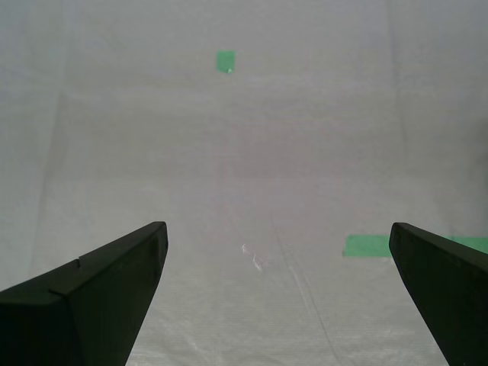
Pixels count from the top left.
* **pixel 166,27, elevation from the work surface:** 0.000 m
